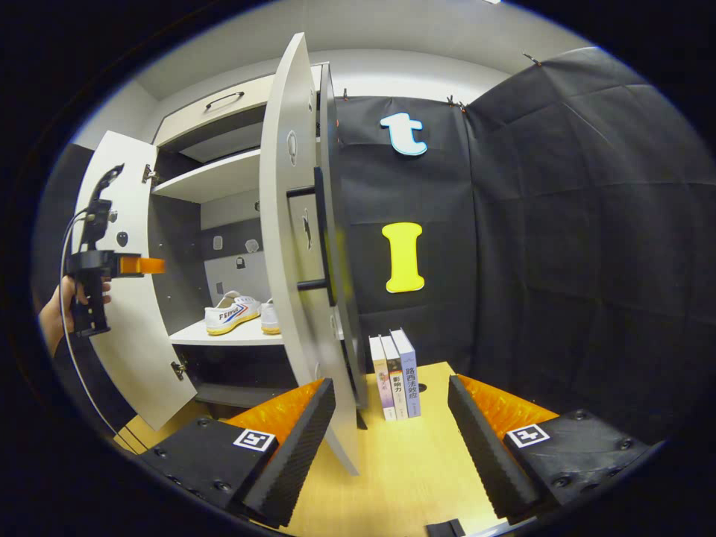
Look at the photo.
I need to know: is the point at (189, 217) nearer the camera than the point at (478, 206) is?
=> yes
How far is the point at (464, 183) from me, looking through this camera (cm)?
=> 90.2 centimetres
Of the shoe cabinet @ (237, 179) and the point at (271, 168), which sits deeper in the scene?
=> the shoe cabinet @ (237, 179)
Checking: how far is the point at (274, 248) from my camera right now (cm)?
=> 18.0 centimetres
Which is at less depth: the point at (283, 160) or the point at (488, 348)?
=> the point at (283, 160)
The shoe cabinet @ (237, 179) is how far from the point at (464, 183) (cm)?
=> 87.8 centimetres
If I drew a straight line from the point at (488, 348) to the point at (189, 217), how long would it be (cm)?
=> 131.6 centimetres
